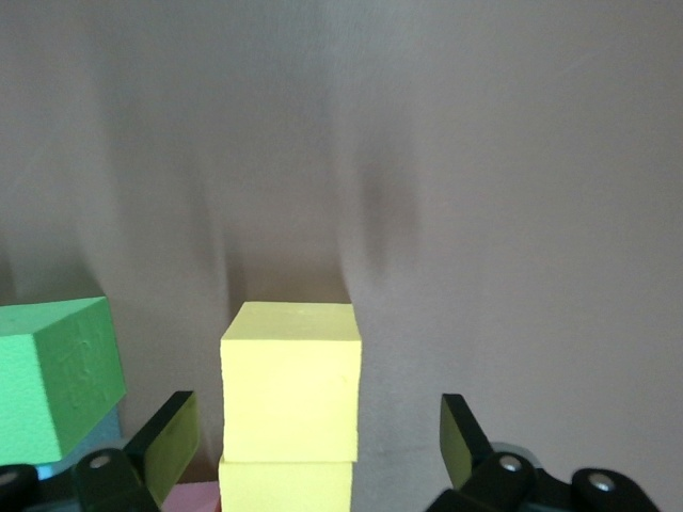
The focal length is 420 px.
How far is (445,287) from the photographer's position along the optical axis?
9.32 inches

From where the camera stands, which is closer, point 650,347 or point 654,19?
point 654,19

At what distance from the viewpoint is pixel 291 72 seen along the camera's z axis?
0.213 m

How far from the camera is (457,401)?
0.462 feet

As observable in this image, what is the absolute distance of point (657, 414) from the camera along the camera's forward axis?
25.7cm

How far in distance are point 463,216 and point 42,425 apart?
0.222 meters

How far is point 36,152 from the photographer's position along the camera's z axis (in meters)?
0.214

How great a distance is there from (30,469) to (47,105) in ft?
0.614

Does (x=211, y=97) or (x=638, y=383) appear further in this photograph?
(x=638, y=383)

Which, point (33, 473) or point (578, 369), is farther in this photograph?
point (578, 369)

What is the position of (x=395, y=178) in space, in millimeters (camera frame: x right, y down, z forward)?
(27, -45, 225)

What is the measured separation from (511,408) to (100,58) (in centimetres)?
30.0

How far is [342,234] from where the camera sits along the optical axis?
0.750 ft

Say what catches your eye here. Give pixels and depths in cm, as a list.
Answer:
- end yellow block (290, 394): 16.3 cm

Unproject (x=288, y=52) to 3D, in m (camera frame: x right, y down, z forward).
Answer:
(-0.029, -0.107, 0.211)

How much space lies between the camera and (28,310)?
0.207 metres

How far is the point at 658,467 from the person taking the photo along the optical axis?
264mm

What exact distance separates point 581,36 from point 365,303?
0.183 metres
